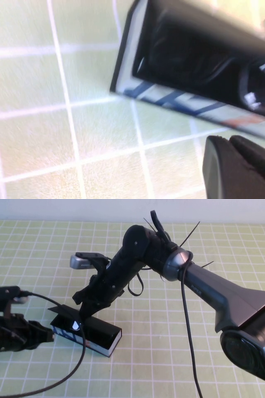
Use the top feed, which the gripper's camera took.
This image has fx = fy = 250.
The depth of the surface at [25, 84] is 6.9 in.
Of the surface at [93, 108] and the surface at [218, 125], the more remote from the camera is the surface at [218, 125].
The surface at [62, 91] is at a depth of 7.2 in.
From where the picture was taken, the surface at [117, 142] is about 7.4 in away.
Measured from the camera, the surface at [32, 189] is 6.5 in away.
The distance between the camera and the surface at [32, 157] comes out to 6.6 in.
